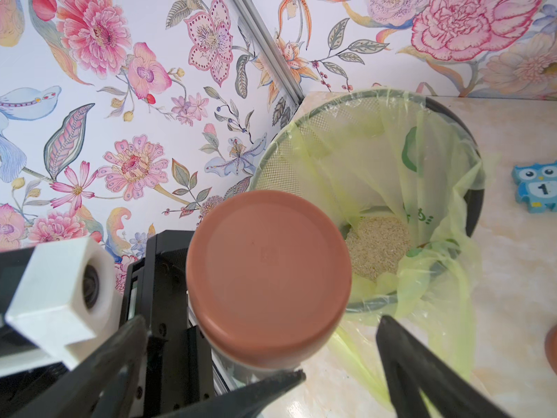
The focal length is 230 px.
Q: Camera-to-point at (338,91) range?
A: 66.6 cm.
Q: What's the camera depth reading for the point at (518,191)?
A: 37.9 cm.
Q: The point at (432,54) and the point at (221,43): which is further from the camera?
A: The point at (221,43).
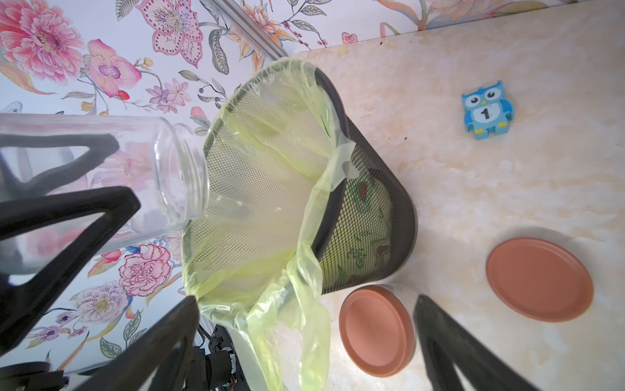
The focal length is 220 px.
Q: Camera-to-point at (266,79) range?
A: 23.5 cm.
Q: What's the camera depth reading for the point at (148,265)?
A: 65.1 cm.
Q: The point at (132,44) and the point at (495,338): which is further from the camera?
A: The point at (132,44).
